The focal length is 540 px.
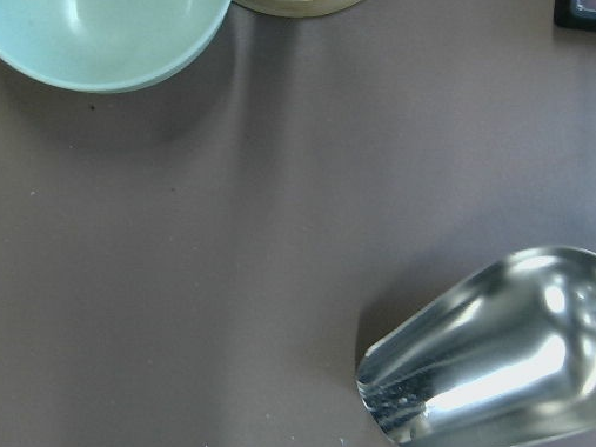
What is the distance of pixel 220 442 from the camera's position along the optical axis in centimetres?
30.6

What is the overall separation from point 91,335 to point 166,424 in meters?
0.064

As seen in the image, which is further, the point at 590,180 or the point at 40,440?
the point at 590,180

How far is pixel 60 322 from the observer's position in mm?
302

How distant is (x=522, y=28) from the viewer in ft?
1.053

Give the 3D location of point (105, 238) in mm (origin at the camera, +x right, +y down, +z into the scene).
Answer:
(-109, 8, 305)

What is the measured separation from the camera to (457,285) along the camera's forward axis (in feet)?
0.943

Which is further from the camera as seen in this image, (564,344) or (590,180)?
(590,180)

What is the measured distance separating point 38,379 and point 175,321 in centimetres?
8.1

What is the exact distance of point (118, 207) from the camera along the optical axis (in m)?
0.305

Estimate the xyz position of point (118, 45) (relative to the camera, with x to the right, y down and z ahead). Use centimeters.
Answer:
(-10.0, -9.9, 29.6)

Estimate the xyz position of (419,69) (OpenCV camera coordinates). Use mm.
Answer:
(71, -90, 317)

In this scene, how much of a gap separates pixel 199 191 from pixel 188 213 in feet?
0.046

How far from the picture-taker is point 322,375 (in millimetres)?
310

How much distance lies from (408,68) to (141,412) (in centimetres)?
24.7

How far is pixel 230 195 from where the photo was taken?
309mm

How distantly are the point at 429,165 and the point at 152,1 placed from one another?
183 millimetres

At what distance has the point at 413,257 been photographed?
31.4 centimetres

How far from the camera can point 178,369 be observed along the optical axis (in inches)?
12.03

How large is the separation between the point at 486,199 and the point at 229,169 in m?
0.149
